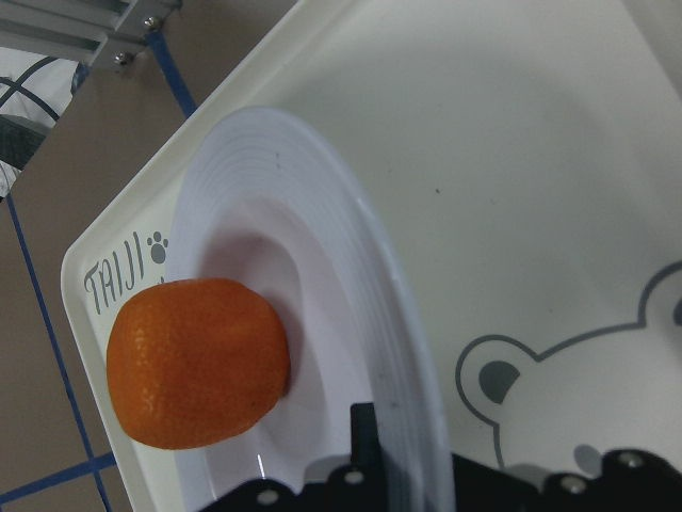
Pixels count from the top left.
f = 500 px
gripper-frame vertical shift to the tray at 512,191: Up by 7.8 centimetres.
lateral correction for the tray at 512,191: Right.
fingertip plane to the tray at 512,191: 2.4 centimetres.
